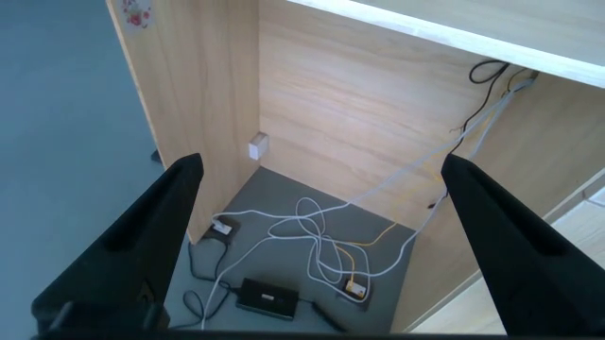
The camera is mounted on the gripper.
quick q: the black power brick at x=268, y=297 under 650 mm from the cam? Nope.
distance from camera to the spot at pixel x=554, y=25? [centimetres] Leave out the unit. 34.5
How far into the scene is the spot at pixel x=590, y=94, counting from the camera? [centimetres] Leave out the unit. 48.6
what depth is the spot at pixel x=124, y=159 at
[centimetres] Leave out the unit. 137.4
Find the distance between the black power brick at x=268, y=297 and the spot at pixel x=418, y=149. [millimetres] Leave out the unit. 679
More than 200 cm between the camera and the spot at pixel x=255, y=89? Nope.
